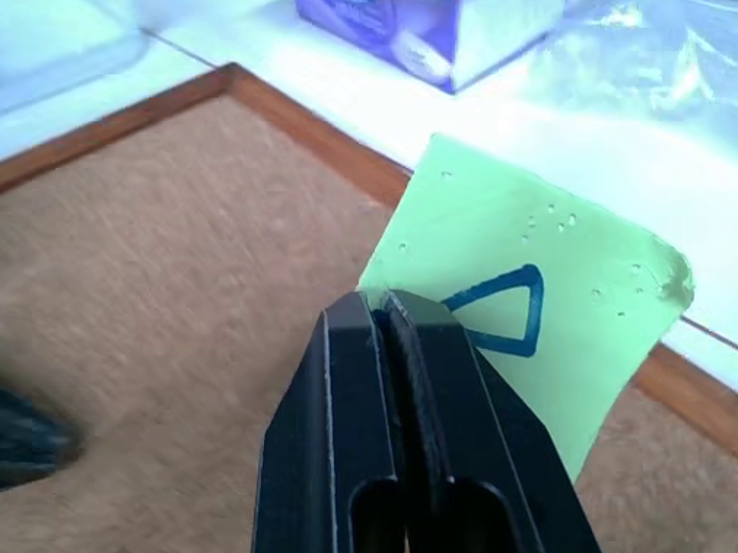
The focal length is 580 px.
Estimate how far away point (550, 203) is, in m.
0.10
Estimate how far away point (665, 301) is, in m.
0.10
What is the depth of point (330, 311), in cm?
9.2
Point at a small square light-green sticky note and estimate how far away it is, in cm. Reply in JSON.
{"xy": [563, 291], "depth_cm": 10.0}
